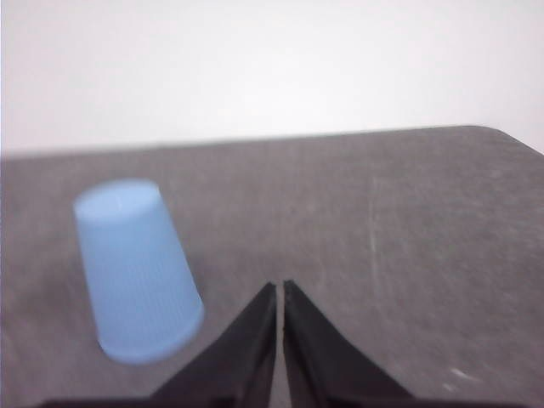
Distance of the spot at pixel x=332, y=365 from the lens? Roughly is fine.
8 cm
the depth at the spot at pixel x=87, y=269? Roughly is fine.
27 cm
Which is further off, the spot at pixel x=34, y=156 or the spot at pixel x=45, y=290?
The spot at pixel x=34, y=156
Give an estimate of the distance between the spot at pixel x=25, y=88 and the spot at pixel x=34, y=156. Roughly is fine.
12 cm
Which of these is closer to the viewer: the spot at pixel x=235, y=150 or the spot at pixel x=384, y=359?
The spot at pixel x=384, y=359
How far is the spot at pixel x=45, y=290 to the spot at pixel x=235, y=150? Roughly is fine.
39 cm
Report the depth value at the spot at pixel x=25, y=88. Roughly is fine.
69 cm
